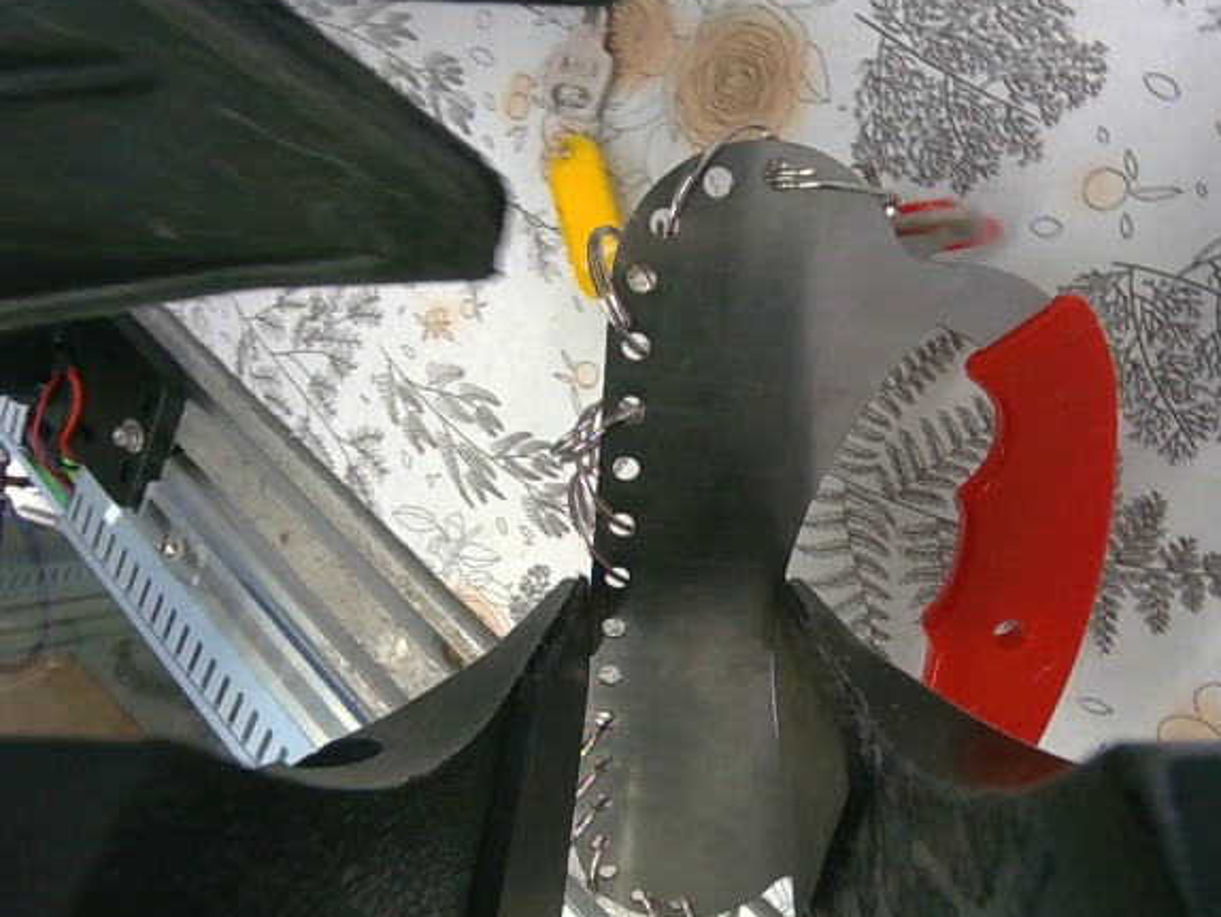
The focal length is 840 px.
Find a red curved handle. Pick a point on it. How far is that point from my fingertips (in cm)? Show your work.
Where the fingertips would meet: at (684, 596), depth ≈ 14.9 cm
Red curved handle: at (1009, 615), depth ≈ 14.6 cm
Forward = object depth − fingertip depth = 14.6 − 14.9 = -0.3 cm
Right of the fingertips ≈ 5.7 cm
Down from the fingertips ≈ 0.3 cm
Total distance = √(forward² + right² + down²) = √((-0.3)² + 5.7² + 0.3²) = 5.7 cm
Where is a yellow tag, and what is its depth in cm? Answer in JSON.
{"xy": [579, 179], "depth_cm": 23.9}
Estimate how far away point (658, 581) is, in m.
0.14
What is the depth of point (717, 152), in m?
0.12
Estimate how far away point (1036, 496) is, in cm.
13.7
